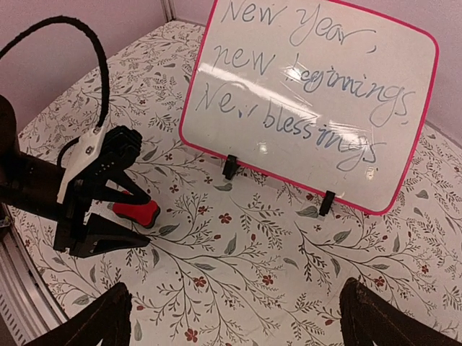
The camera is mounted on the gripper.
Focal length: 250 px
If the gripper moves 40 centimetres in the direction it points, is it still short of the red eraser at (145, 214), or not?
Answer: No
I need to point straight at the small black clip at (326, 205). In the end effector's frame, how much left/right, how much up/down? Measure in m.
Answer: 0.129 metres to the right; 0.090 metres down
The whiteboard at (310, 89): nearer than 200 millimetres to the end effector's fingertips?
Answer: No
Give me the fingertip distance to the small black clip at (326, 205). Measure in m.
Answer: 0.258 metres
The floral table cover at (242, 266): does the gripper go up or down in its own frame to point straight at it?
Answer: Down
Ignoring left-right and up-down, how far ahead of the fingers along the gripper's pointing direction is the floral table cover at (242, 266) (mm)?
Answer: 163 millimetres
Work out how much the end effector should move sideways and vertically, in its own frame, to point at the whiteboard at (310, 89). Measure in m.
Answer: 0.106 metres to the right; 0.056 metres up
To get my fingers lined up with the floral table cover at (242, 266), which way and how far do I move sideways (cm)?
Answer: 1.3 centimetres to the right
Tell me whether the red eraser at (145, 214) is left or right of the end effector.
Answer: Left
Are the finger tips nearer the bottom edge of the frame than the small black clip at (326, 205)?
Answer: Yes
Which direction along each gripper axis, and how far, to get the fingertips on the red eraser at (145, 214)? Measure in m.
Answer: 0.123 metres to the left; 0.108 metres down; 0.211 metres forward
